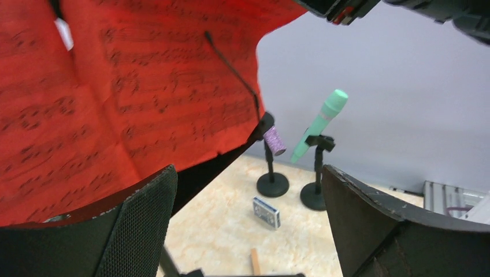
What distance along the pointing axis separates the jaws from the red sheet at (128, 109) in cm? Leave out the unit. 6.0
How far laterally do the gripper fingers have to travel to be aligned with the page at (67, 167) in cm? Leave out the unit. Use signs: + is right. -12.3
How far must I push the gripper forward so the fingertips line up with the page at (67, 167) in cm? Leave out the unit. 1.1
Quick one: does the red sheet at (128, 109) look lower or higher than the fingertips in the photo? higher
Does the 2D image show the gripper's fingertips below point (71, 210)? no
